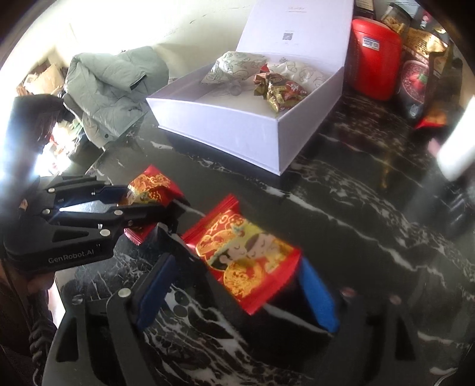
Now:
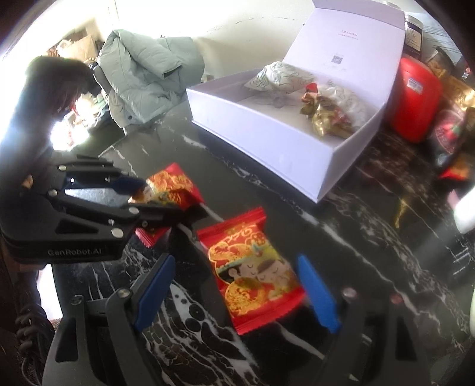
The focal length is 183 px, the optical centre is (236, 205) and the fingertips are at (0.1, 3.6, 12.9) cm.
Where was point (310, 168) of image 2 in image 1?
[263, 143]
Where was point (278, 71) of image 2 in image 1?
[228, 60]
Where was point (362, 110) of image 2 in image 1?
[319, 78]
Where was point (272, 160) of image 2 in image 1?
[231, 145]
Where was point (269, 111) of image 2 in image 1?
[224, 100]
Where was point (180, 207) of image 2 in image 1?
[161, 203]
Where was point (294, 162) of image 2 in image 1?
[248, 141]
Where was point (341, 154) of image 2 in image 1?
[290, 123]
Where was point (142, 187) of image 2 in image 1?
[125, 192]
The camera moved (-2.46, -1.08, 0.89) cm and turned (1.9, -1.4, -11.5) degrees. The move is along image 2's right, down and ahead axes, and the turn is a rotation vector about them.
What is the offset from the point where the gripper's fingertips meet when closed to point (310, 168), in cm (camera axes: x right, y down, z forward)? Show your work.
Same point in image 1: (263, 143)
Lens distortion: too large to triangulate
Depth ≈ 13.9 cm
Right of the camera ≈ 6.1 cm
Down from the camera ≈ -3.0 cm
From the fingertips = (right, down, depth) - fingertips = (6.1, -3.0, 13.9) - (0.1, 3.6, 12.9) = (6.0, -6.6, 1.0) cm
Between the fingers? no
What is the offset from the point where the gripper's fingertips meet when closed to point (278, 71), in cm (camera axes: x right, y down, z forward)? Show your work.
Same point in image 1: (228, 60)
Lens distortion: too large to triangulate
Depth ≈ 21.0 cm
Right of the camera ≈ 6.3 cm
Down from the camera ≈ -19.7 cm
From the fingertips = (right, down, depth) - fingertips = (6.3, -19.7, 21.0) - (0.1, 3.6, 12.9) = (6.2, -23.3, 8.1) cm
Between the fingers? no
